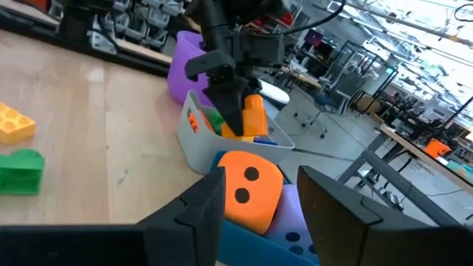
Q: hand lined up w/ the grey bin at (202, 143) to within 50 millimetres? Write 1 for yes and 0 for no.
A: 0
Q: how far forward along the approach axis is the yellow brick at (17, 125) relative to the finger tips
Roughly is fine. Say it as you would aloud.
A: one hundred fifty-six millimetres
Q: What lateral offset do the fingertips have to make up to be aligned with the yellow brick at (17, 125)? Roughly is fine. Say it as you would aloud.
A: two hundred fifty-eight millimetres left
Q: how far do I still have to push forward to be even with the grey bin at (202, 143)
Roughly is fine. Say it as you would aloud.
A: two hundred thirty-two millimetres
